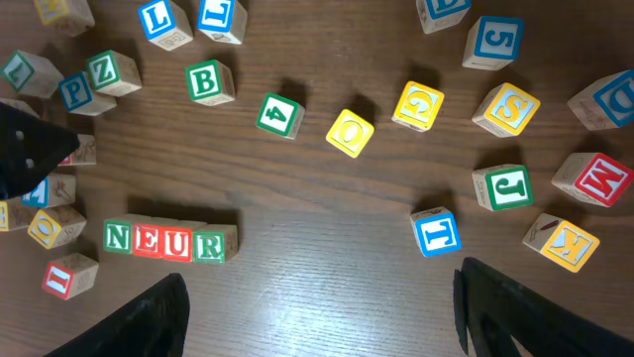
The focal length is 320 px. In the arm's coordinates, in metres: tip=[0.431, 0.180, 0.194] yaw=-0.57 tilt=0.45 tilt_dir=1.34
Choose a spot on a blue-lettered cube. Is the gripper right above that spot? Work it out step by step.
Blue-lettered cube: at (434, 226)
Spot straight below the gripper: (349, 214)
Offset right in the image ≈ 0.068 m
Offset up in the image ≈ -0.005 m
Image right, in the arm's axes = (cos(yaw), sin(yaw)) = (cos(-0.57), sin(-0.57)) = (0.842, -0.540)
Image up, in the arm's axes = (-sin(yaw), cos(yaw)) = (0.540, 0.842)
Move = offset right * image right + offset up * image up = 0.068 * (0.842, -0.540) + (-0.005) * (0.540, 0.842) = (0.055, -0.041) m
Target = tip + move = (0.431, 0.180) + (0.055, -0.041) = (0.486, 0.139) m
Length of the move = sqrt(0.055^2 + (-0.041)^2) = 0.069 m
Lined up (within 0.02 m)? 0.069 >= 0.02, so no
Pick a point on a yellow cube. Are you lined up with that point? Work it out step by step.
Yellow cube: at (351, 132)
Spot straight below the gripper: (349, 214)
Offset right in the image ≈ 0.003 m
Offset up in the image ≈ 0.070 m
Image right, in the arm's axes = (cos(yaw), sin(yaw)) = (cos(-0.57), sin(-0.57)) = (0.842, -0.540)
Image up, in the arm's axes = (-sin(yaw), cos(yaw)) = (0.540, 0.842)
Move = offset right * image right + offset up * image up = 0.003 * (0.842, -0.540) + 0.070 * (0.540, 0.842) = (0.040, 0.057) m
Target = tip + move = (0.431, 0.180) + (0.040, 0.057) = (0.471, 0.237) m
Length of the move = sqrt(0.040^2 + 0.057^2) = 0.070 m
Lined up (within 0.02 m)? 0.070 >= 0.02, so no
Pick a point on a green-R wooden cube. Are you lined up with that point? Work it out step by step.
Green-R wooden cube: at (280, 117)
Spot straight below the gripper: (349, 214)
Offset right in the image ≈ -0.054 m
Offset up in the image ≈ 0.083 m
Image right, in the arm's axes = (cos(yaw), sin(yaw)) = (cos(-0.57), sin(-0.57)) = (0.842, -0.540)
Image up, in the arm's axes = (-sin(yaw), cos(yaw)) = (0.540, 0.842)
Move = offset right * image right + offset up * image up = -0.054 * (0.842, -0.540) + 0.083 * (0.540, 0.842) = (-0.001, 0.099) m
Target = tip + move = (0.431, 0.180) + (-0.001, 0.099) = (0.430, 0.279) m
Length of the move = sqrt((-0.001)^2 + 0.099^2) = 0.099 m
Lined up (within 0.02 m)? 0.099 >= 0.02, so no
